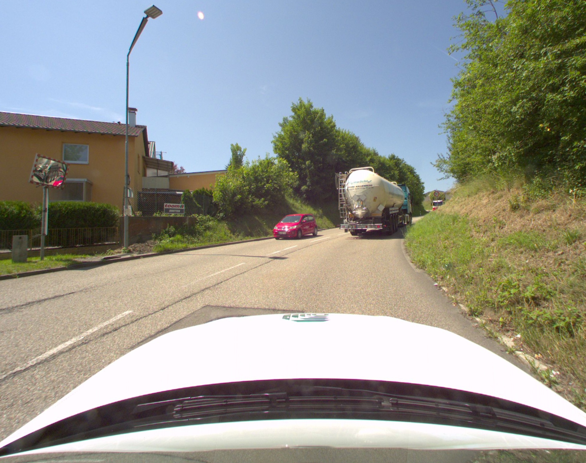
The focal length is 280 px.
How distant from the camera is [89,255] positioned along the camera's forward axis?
11737 millimetres

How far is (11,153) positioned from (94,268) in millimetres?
13493

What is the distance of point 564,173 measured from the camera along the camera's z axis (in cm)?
515

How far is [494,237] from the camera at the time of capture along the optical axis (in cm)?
587

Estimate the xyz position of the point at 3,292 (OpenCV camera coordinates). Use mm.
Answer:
(-6171, 1259, 6434)

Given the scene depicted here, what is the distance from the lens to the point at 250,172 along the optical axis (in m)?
24.1

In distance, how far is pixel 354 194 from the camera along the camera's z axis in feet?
48.8

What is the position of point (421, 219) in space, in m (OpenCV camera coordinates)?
(8.37, -0.83, 18.29)

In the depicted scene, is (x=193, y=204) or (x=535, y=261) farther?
(x=193, y=204)

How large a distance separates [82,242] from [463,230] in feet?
46.0

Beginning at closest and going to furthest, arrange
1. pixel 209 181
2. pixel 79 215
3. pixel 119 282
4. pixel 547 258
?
pixel 547 258
pixel 119 282
pixel 79 215
pixel 209 181

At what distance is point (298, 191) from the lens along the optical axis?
105ft

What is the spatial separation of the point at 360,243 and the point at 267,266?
642cm

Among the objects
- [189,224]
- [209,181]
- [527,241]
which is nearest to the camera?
[527,241]

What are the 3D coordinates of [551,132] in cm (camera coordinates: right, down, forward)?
(533, -200, 554)

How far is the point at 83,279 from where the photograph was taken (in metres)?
7.50

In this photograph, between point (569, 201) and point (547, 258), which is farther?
point (569, 201)

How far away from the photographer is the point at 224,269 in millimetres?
8353

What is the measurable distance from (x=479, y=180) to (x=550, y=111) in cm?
592

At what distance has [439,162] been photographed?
1548 centimetres

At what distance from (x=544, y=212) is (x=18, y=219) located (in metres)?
15.5

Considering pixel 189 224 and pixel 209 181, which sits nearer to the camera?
pixel 189 224

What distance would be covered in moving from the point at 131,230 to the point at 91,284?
643 centimetres
